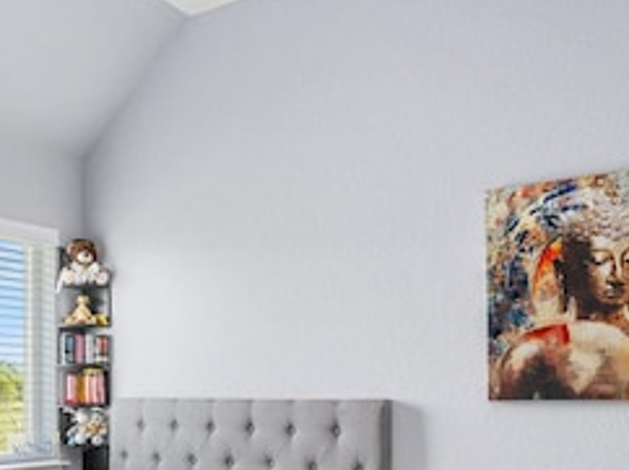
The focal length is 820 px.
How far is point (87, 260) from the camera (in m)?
4.176
